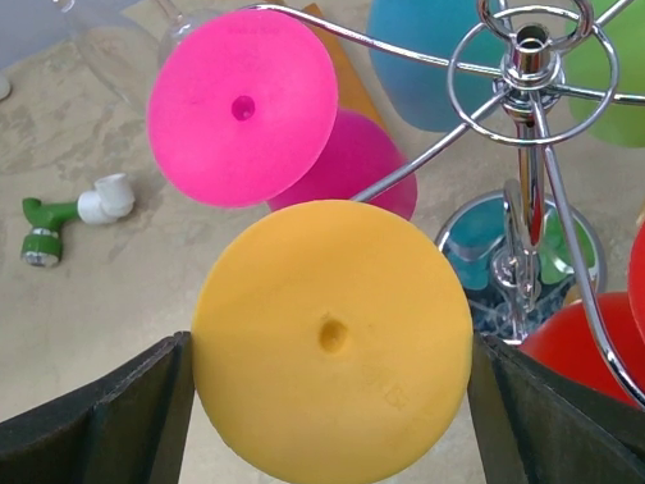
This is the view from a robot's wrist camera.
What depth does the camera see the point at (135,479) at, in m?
about 0.102 meters
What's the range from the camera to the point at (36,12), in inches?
about 27.8 inches
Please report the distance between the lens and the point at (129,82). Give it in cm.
about 42.5 centimeters
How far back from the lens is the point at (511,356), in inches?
about 4.7 inches
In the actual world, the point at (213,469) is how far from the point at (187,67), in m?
about 0.417 meters
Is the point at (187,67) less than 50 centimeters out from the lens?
yes
